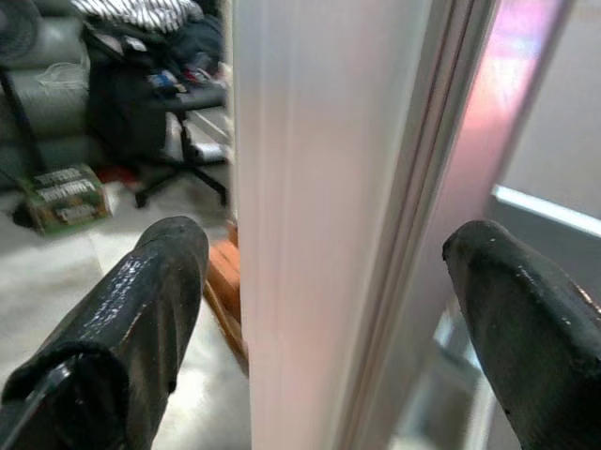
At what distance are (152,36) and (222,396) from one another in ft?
3.593

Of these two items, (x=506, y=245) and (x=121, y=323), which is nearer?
(x=121, y=323)

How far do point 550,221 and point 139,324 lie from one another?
426 millimetres

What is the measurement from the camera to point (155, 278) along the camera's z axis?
68 millimetres

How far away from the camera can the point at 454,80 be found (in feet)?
0.450

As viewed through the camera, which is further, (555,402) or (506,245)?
(506,245)

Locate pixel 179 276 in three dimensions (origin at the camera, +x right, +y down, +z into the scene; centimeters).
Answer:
(-2.4, 1.1, 7.6)

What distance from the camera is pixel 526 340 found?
67 mm

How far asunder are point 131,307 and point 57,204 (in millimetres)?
1402

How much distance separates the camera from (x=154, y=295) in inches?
2.59

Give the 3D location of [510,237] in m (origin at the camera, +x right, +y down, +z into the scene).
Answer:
(0.049, 0.004, 0.086)

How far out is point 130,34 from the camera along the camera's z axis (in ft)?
3.847

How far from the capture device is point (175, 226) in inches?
3.56

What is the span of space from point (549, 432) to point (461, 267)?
3.7 centimetres

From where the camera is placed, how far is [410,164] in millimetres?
160

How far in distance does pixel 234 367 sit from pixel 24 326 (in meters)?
0.554

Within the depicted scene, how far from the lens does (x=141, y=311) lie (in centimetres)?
6.2

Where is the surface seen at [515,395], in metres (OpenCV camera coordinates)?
(0.039, 0.032, 0.068)

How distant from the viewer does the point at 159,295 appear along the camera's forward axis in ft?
0.220
